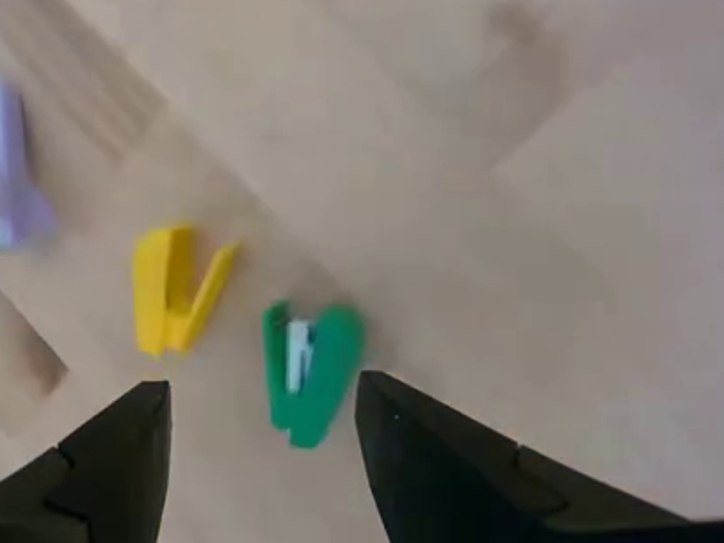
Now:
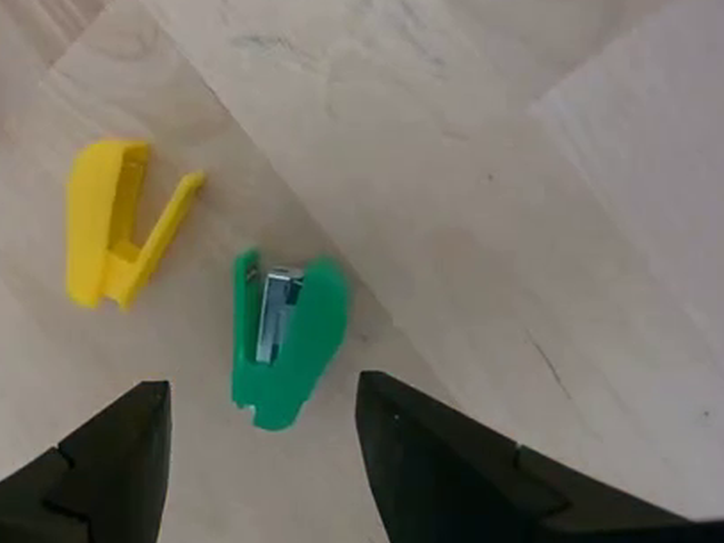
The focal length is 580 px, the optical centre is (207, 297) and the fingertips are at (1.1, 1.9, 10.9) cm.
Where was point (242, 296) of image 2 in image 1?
[271, 338]
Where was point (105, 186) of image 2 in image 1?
[160, 260]
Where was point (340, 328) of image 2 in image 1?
[355, 358]
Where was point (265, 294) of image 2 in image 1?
[290, 336]
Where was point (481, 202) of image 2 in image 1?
[464, 250]
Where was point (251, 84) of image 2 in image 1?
[269, 172]
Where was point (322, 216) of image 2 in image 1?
[336, 269]
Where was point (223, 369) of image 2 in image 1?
[263, 399]
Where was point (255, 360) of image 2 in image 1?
[287, 390]
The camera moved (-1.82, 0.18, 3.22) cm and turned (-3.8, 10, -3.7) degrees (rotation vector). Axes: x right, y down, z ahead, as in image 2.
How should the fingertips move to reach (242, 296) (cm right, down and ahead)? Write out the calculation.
In image 1: (271, 338)
Lens distortion: small
Corrected for the turn = (271, 338) rotated by (3.8, -10, 3.7) degrees = (168, 300)
Disparity in x = 168 - 242 = -74 px
Pixels from centre = 168 - 207 = -39 px
Depth = (focal length * move right - pixels from centre * move ahead) / disparity = (580 * (-1.82) - (-39) * 3.22) / (-74) = (-1055.6 - (-125.58)) / (-74) = -930.02 / (-74) = 12.6 cm
Right of the camera = (x - centre x) * depth / focal length = (242 - 207) * 12.6 / 580 = 0.8 cm
Down from the camera = (y - centre y) * depth / focal length = (296 - 297) * 12.6 / 580 = 0.0 cm
Offset = (right, down, depth) - fingertips = (0.8, 0.0, 12.6) - (1.1, 1.9, 10.9) = (-0.3, -1.9, 1.7) cm
Would closing now pinch that exact spot? no
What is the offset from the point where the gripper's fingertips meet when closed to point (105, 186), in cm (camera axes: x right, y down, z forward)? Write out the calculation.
In image 1: (160, 260)
Lens distortion: small
Corrected for the turn = (160, 260) rotated by (3.8, -10, 3.7) degrees = (59, 213)
Disparity in x = 59 - 105 = -46 px
Pixels from centre = 59 - 207 = -148 px
Depth = (focal length * move right - pixels from centre * move ahead) / disparity = (580 * (-1.82) - (-148) * 3.22) / (-46) = (-1055.6 - (-476.56)) / (-46) = -579.04 / (-46) = 12.6 cm
Right of the camera = (x - centre x) * depth / focal length = (105 - 207) * 12.6 / 580 = -2.2 cm
Down from the camera = (y - centre y) * depth / focal length = (186 - 297) * 12.6 / 580 = -2.4 cm
Offset = (right, down, depth) - fingertips = (-2.2, -2.4, 12.6) - (1.1, 1.9, 10.9) = (-3.3, -4.3, 1.7) cm
Would closing now pinch that exact spot? no
